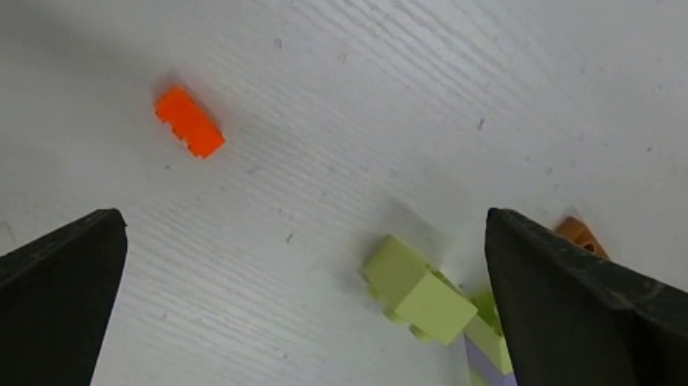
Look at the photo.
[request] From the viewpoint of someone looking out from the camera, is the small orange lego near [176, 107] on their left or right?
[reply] left
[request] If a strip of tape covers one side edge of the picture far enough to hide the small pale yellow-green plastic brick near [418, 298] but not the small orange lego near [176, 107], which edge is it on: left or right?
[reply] right
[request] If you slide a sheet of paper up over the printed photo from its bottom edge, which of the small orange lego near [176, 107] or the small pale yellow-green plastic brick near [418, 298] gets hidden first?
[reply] the small pale yellow-green plastic brick
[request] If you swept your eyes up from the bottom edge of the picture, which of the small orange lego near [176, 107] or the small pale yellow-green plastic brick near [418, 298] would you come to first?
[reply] the small pale yellow-green plastic brick
